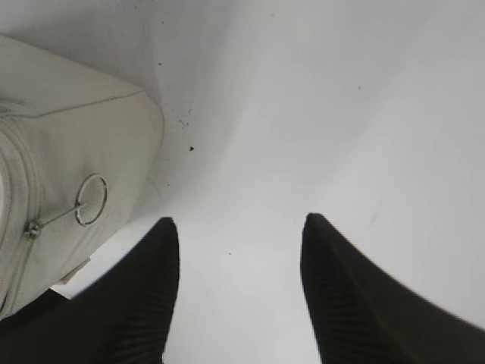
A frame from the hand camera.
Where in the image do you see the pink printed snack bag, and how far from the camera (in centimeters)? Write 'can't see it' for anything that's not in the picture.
can't see it
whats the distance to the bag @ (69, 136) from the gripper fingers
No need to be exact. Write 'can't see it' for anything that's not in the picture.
13 cm in a straight line.
